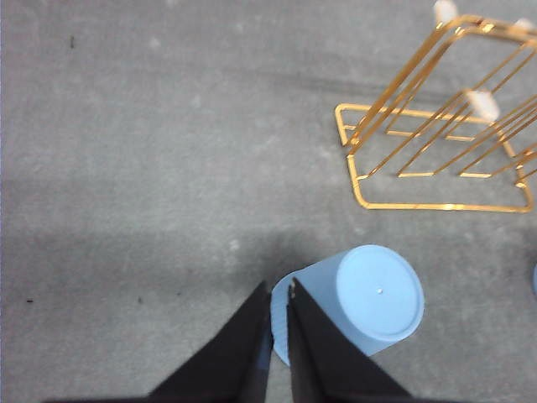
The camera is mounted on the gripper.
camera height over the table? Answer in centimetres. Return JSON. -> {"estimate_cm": 31.0}
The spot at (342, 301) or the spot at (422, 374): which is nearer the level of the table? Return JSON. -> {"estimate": "spot at (422, 374)"}
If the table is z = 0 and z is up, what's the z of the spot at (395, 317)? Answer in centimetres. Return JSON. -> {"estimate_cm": 10.9}
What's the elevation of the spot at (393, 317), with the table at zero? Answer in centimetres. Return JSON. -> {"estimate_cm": 10.9}
